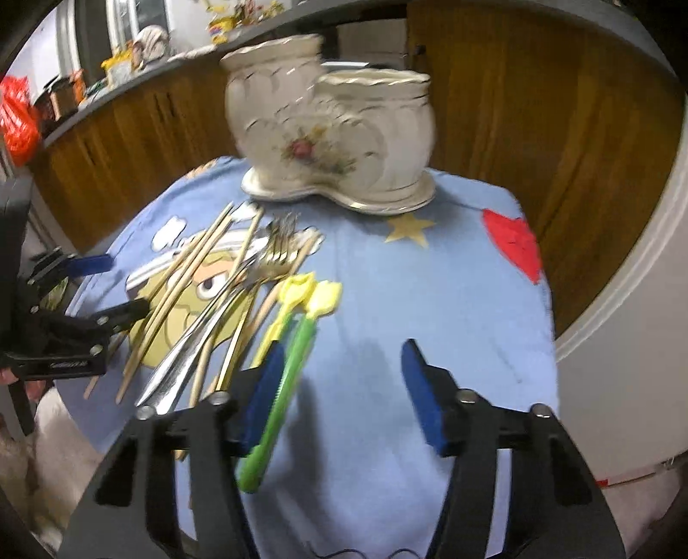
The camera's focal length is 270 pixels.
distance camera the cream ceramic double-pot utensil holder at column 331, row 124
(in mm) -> 159 millimetres.
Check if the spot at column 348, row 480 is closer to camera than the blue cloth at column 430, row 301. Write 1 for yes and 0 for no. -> 1
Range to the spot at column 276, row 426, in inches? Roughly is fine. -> 5 inches.
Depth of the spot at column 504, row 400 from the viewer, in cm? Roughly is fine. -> 12 centimetres.
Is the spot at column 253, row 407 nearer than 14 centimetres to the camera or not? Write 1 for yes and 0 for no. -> 1
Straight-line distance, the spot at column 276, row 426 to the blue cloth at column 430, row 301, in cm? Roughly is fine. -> 12 centimetres.
